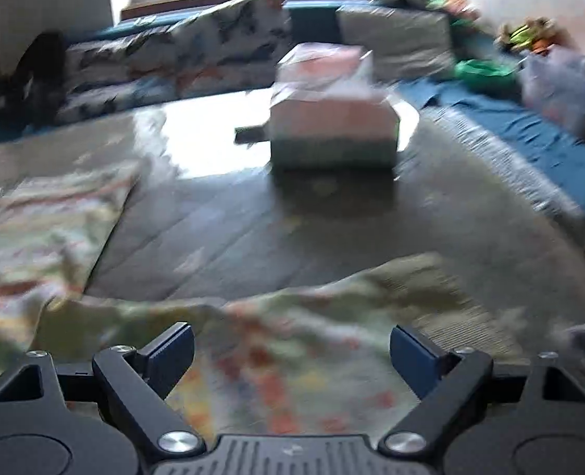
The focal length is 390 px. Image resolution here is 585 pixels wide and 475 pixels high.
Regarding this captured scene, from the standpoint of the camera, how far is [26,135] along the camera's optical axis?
1.375 meters

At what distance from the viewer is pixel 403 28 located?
1654mm

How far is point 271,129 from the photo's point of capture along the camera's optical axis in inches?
12.24

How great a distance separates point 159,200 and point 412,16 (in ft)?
6.096

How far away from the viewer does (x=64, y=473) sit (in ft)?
0.140

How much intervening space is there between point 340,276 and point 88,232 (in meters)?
0.180

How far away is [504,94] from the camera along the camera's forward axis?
1.446 m

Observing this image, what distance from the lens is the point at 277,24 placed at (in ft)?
5.289

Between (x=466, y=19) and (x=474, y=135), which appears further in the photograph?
(x=466, y=19)

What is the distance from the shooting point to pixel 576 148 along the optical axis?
1.035 m

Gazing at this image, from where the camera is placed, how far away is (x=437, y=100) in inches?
53.55

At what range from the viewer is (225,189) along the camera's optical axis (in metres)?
0.313

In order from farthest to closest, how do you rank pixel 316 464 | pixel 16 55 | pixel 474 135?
pixel 16 55
pixel 474 135
pixel 316 464

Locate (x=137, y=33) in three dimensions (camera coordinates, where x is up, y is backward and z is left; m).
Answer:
(0.990, -1.592, 0.752)

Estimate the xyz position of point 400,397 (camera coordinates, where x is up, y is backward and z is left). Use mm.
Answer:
(-71, -158, -48)

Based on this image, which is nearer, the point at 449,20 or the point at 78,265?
the point at 78,265

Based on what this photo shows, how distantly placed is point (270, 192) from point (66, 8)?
2.045m

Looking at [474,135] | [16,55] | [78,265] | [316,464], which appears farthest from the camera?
[16,55]

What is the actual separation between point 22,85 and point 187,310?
61.74 inches

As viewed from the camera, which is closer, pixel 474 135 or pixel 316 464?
pixel 316 464

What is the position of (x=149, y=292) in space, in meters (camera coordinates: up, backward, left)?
(-0.033, -0.221, 0.086)

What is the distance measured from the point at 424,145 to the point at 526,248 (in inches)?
6.59

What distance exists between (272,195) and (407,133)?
18.1 cm
